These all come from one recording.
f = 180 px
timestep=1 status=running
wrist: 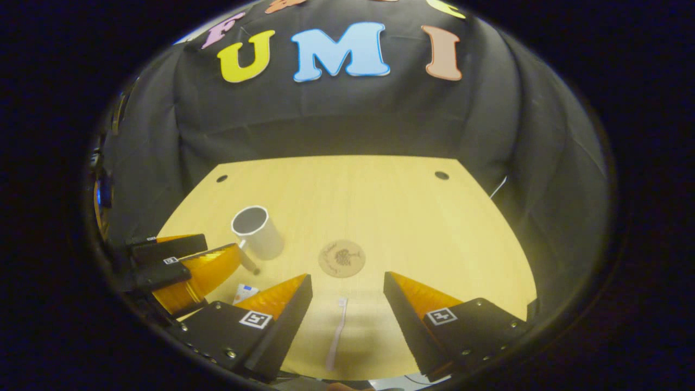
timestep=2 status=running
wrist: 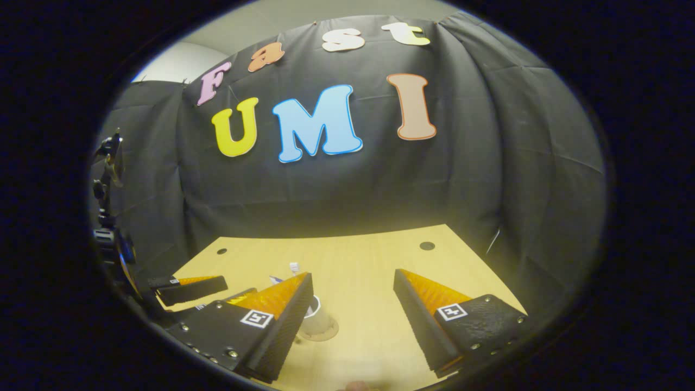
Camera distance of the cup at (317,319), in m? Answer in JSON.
{"answer_m": 0.233}
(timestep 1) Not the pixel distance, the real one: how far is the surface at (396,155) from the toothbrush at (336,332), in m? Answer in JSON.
{"answer_m": 0.665}
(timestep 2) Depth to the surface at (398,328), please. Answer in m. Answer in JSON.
{"answer_m": 0.241}
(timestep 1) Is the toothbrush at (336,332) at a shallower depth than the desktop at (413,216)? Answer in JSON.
{"answer": true}
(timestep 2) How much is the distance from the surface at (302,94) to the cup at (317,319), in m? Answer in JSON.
{"answer_m": 0.802}
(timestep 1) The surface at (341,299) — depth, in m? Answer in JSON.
{"answer_m": 0.242}
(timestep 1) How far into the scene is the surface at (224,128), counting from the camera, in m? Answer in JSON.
{"answer_m": 0.606}
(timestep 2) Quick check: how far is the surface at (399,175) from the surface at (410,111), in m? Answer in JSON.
{"answer_m": 0.270}
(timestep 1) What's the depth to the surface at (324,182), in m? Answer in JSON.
{"answer_m": 0.523}
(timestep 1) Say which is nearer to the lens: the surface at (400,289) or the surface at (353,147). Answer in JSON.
{"answer": "surface at (400,289)"}
